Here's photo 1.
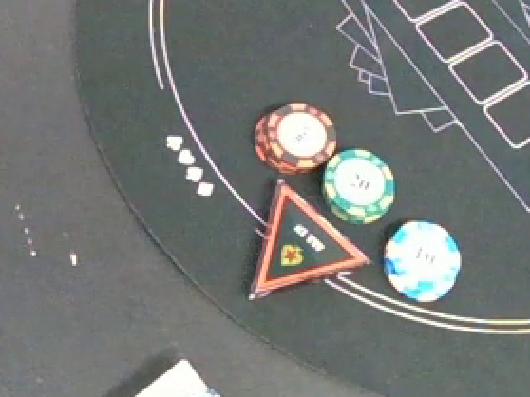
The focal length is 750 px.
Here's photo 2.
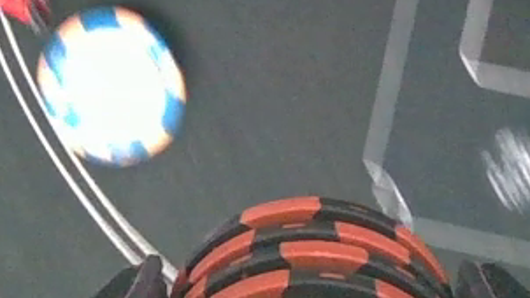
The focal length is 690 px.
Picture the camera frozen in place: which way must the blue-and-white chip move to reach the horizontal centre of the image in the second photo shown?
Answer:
Right.
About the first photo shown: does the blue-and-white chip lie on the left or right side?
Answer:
Right.
